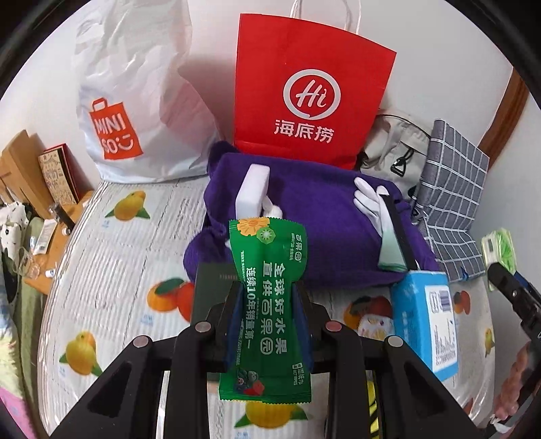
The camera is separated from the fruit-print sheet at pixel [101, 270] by 22.0 cm.
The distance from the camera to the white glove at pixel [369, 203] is 30.9 cm.
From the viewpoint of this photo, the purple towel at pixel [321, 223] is 30.9 cm away.
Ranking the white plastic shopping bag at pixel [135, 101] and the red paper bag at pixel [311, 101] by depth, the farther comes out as the red paper bag.
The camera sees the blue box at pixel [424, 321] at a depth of 17.9 cm.
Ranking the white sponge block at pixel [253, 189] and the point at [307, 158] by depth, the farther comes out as the point at [307, 158].
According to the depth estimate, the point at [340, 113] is 26.7 cm from the camera.
